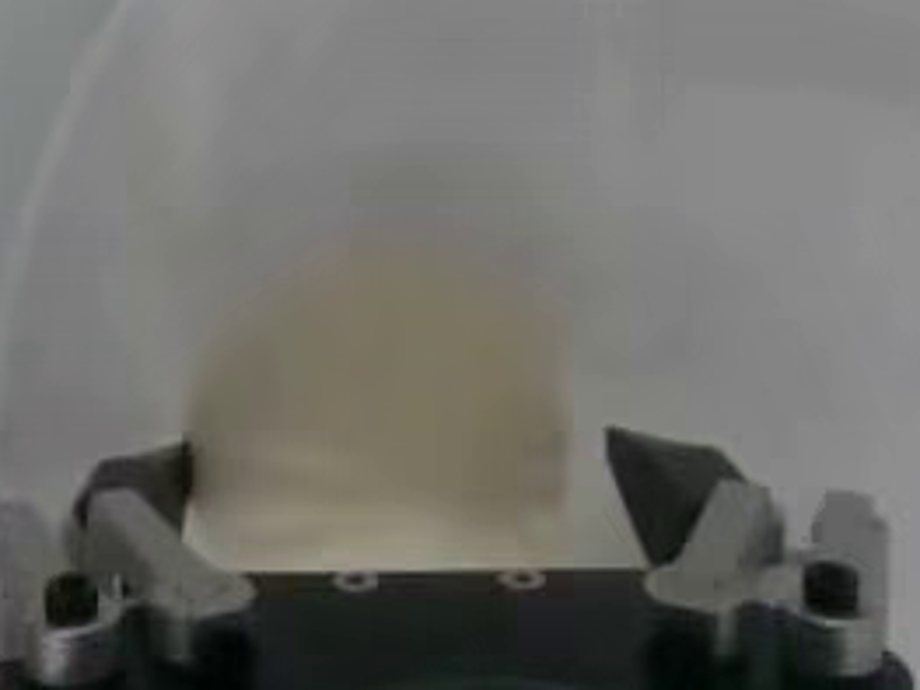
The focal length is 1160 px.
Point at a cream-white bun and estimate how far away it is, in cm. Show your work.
Position in the image: (386, 394)
Endpoints: (190, 402), (571, 402)
Apparent span = 571 - 190 = 381 px
Physical span ≈ 8.3 cm
Depth = focal length · physical span / apparent span = 1160 · 8.3 / 381 = 25.3 cm
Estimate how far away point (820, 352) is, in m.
0.266
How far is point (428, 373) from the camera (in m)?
0.248
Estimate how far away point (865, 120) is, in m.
0.264
